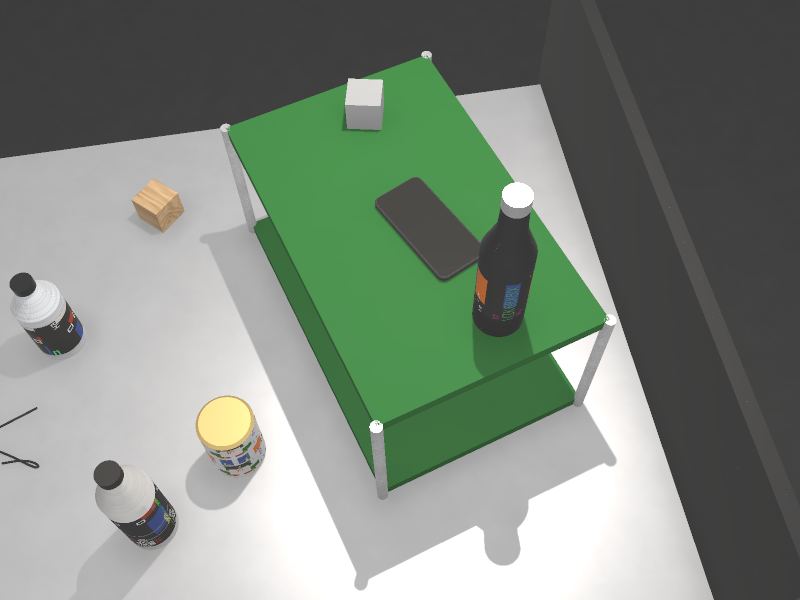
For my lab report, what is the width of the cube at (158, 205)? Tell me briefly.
The estimated width of the cube at (158, 205) is 2.7 inches.
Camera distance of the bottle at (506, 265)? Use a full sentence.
As far as I can tell, the bottle at (506, 265) is 35.2 inches from the camera.
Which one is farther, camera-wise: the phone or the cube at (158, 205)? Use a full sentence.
Of the phone and the cube at (158, 205), the more remote from the camera is the cube.
